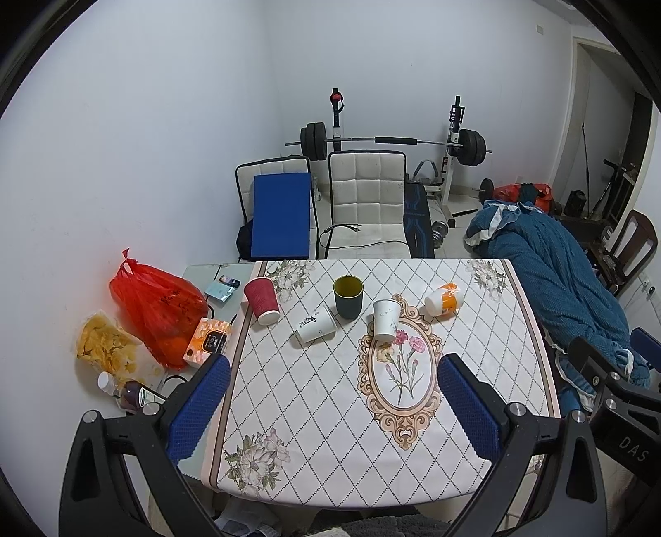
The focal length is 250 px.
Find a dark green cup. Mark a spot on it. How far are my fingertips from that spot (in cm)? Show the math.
Where the fingertips would meet: pixel (331, 345), depth ≈ 13.1 cm
Dark green cup: pixel (348, 295), depth ≈ 63.0 cm
Forward = object depth - fingertip depth = 63.0 - 13.1 = 49.9 cm
Right of the fingertips ≈ 4.1 cm
Down from the fingertips ≈ 0.5 cm
Total distance = √(forward² + right² + down²) = √(49.9² + 4.1² + 0.5²) = 50.1 cm
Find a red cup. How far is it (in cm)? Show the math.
Location: (261, 300)
Edges: (254, 279), (274, 323)
Size in the image = √((274 - 254)² + (323 - 279)²) = 48 px
Actual size ≈ 12.9 cm
Depth = focal length × actual size / size in the image = 250 × 12.9 / 48 = 67.2 cm
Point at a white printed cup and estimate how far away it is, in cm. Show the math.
Location: (315, 324)
Edges: (300, 342), (332, 315)
Size in the image = √((332 - 300)² + (342 - 315)²) = 42 px
Actual size ≈ 10.0 cm
Depth = focal length × actual size / size in the image = 250 × 10.0 / 42 = 59.5 cm
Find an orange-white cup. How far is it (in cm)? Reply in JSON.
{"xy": [443, 299], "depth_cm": 58.8}
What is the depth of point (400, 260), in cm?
77.3
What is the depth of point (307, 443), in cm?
45.0
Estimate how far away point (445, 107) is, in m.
1.674
